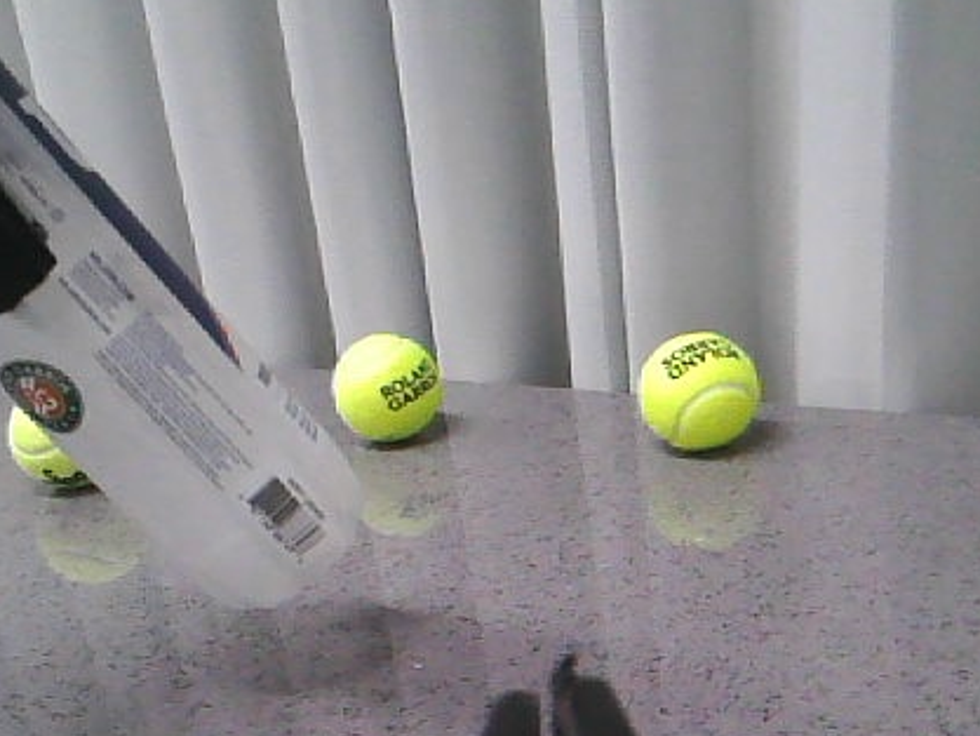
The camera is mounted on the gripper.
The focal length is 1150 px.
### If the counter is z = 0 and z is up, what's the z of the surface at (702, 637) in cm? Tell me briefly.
It's 0.0 cm up.

